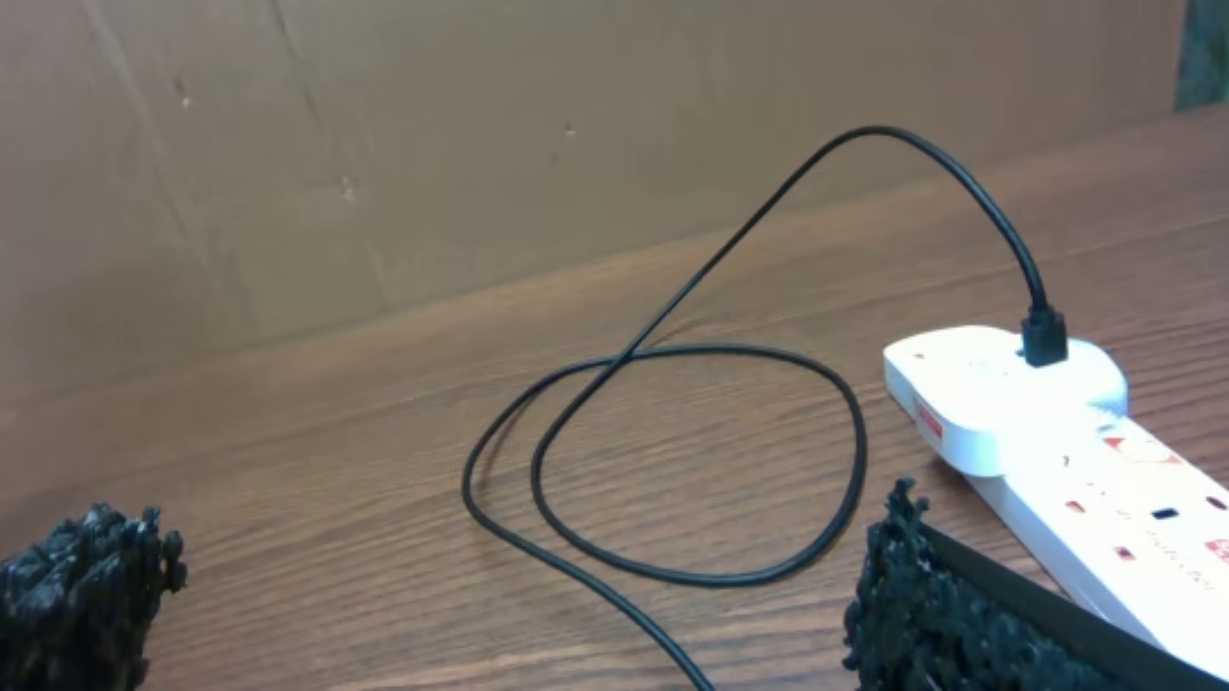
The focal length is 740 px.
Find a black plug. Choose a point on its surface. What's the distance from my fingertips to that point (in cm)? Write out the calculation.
Where the fingertips would meet: at (514, 551), depth ~ 9.5 cm
Black plug: at (1047, 337), depth ~ 31.3 cm
Forward = object depth - fingertip depth = 31.3 - 9.5 = 21.8 cm
Right of the fingertips ~ 22.9 cm
Down from the fingertips ~ -1.1 cm
Distance = sqrt(forward**2 + right**2 + down**2) = sqrt(21.8**2 + 22.9**2 + (-1.1)**2) = 31.6 cm
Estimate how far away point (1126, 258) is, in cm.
42.3
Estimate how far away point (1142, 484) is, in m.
0.26
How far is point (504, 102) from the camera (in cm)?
58.6
